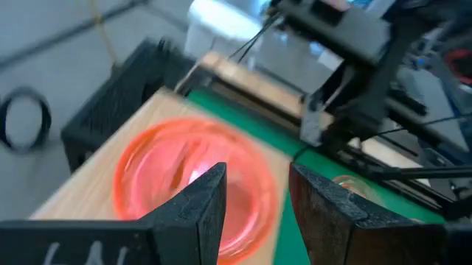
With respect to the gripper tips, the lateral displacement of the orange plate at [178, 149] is 0.068m to the left.
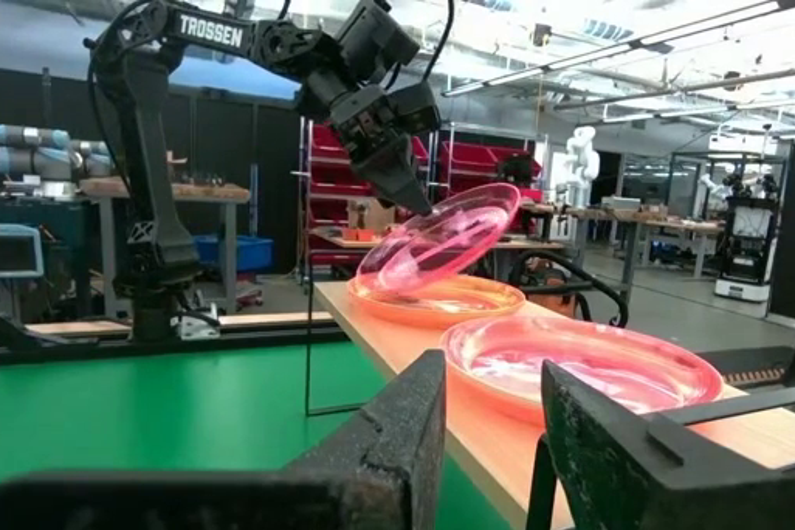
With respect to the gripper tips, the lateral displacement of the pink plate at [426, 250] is 0.023m to the left.
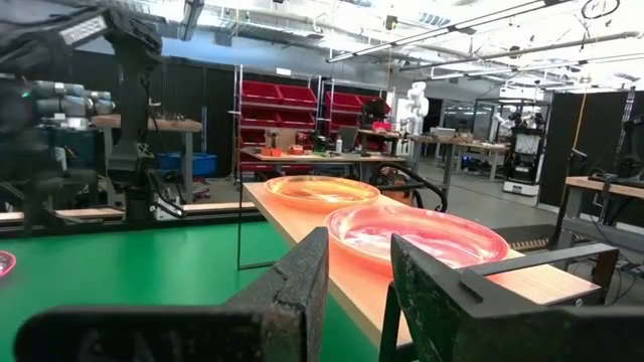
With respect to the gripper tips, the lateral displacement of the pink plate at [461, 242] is 0.114m to the right.
